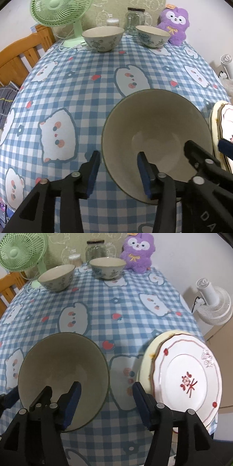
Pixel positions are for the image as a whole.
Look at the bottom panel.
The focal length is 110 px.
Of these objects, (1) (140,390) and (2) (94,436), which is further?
(2) (94,436)

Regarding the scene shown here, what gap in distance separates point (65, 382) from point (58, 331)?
13.1cm

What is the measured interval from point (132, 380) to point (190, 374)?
0.116 m

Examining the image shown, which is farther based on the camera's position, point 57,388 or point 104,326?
point 104,326

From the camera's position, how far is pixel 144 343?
224mm

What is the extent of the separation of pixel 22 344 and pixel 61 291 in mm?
214

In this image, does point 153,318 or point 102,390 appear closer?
point 102,390

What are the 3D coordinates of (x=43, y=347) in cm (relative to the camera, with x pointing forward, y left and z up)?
(13.1, 10.2, 0.4)

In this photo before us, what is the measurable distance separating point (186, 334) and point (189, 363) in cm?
5.6

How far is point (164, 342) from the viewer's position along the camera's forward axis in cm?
16.9

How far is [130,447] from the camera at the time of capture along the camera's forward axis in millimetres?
133

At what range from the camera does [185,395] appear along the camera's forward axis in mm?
157

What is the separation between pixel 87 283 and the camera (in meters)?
0.318

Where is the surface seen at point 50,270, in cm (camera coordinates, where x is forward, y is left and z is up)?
(26.3, 22.2, 28.9)

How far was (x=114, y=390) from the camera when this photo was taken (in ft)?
0.588

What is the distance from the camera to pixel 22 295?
0.299 metres

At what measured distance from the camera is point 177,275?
487 millimetres
